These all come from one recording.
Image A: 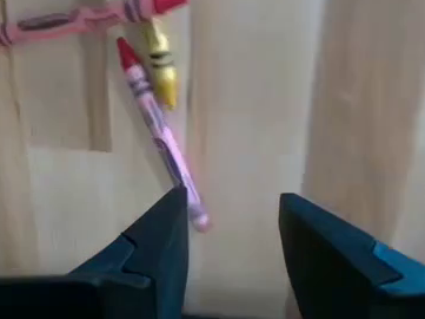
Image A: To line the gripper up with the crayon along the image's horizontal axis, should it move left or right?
left
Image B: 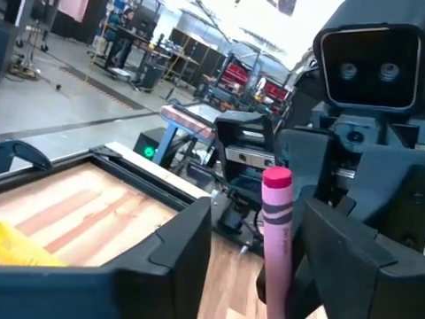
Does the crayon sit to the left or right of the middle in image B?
right
